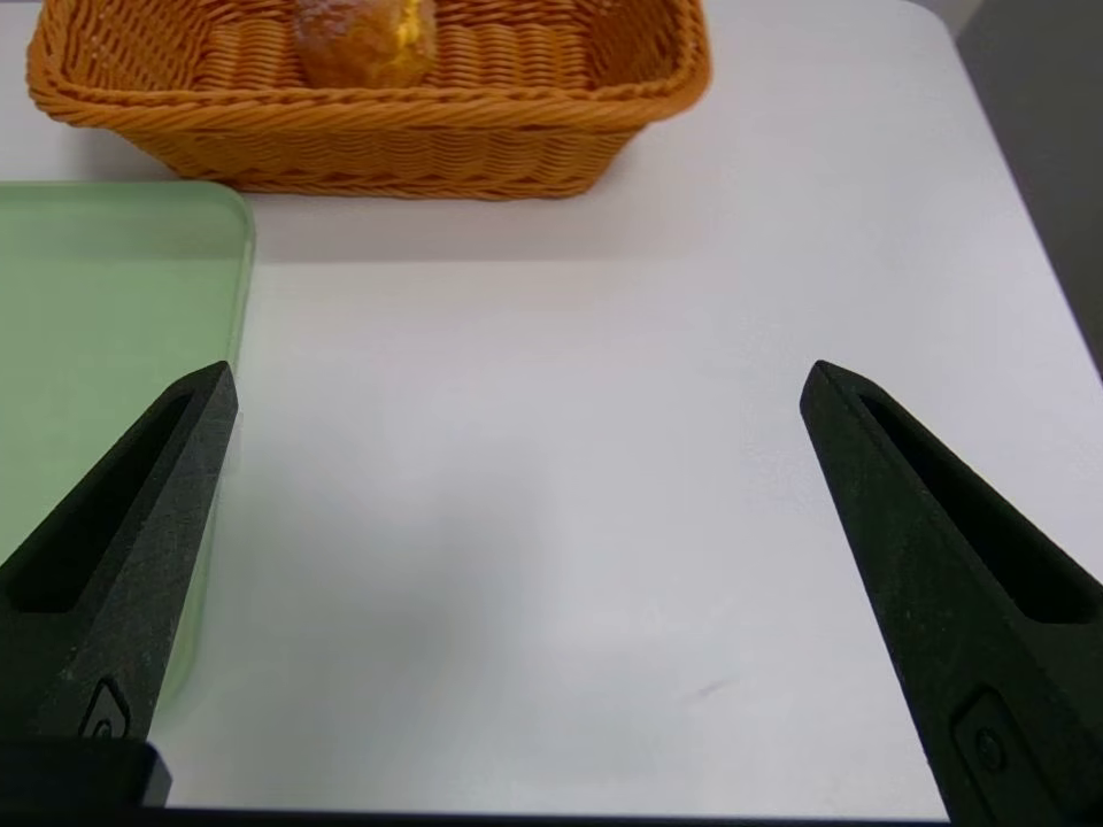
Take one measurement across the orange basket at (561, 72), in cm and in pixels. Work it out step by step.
Actual size ≈ 28.2 cm
Opposite edges: (33, 99), (696, 99)
Size in the image = 696 − 33 = 663 px
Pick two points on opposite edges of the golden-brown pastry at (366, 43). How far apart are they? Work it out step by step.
Actual size ≈ 7.6 cm
Opposite edges: (297, 43), (436, 43)
Size in the image = 436 − 297 = 139 px
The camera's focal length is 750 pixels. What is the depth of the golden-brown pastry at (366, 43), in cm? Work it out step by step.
Distance from the camera = focal length × actual size ÷ size in the image = 750 × 7.6 ÷ 139 = 41.0 cm
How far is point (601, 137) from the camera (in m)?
0.333
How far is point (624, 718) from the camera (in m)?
0.283
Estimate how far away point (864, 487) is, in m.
0.099
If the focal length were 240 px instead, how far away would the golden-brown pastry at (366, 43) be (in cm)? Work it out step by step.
Distance from the camera = focal length × actual size ÷ size in the image = 240 × 7.6 ÷ 139 = 13.1 cm
